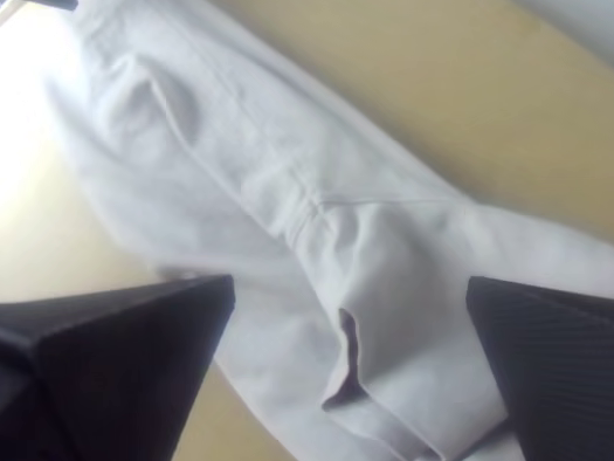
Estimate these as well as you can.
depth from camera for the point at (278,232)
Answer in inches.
About 9.1 inches.

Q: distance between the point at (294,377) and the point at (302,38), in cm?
About 24.8 centimeters.

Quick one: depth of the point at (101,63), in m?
About 0.331 meters.

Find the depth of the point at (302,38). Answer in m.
About 0.295 meters.

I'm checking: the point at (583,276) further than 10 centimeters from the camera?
Yep.

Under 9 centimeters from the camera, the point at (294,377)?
Nope.

